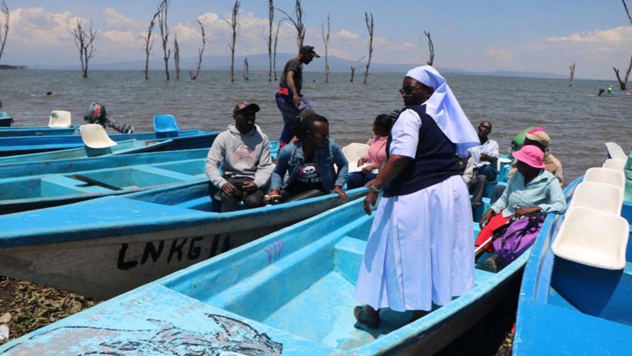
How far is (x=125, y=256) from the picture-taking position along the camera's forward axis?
3.43m

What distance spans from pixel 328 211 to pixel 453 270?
1472 mm

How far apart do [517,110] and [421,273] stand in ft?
83.2

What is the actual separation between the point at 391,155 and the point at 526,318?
39.2 inches

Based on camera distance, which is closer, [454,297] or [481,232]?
[454,297]

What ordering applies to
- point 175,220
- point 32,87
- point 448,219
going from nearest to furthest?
point 448,219 < point 175,220 < point 32,87

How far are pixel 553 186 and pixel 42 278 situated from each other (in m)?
3.62

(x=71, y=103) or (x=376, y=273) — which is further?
(x=71, y=103)

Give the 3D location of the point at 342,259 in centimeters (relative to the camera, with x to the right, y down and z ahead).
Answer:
(21, 64, 394)

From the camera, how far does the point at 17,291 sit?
4.11 meters

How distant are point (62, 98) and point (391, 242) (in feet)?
91.0

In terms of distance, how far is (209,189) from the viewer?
501 centimetres

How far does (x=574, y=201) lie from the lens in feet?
14.0

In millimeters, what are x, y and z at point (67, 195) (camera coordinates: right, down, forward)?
(-2164, 156, 4402)

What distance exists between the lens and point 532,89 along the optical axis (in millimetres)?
59250

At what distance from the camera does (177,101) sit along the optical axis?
25.3 m

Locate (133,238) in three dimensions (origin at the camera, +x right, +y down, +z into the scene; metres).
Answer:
(-1.22, 0.40, 3.37)

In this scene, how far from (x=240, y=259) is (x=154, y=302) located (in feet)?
2.68

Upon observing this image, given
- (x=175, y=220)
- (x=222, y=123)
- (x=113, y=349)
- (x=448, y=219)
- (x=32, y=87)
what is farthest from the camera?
(x=32, y=87)

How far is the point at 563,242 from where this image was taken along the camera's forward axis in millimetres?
3604

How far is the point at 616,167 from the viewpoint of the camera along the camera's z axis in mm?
5770

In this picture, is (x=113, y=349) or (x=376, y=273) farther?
(x=376, y=273)

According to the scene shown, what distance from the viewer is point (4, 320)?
3613 mm
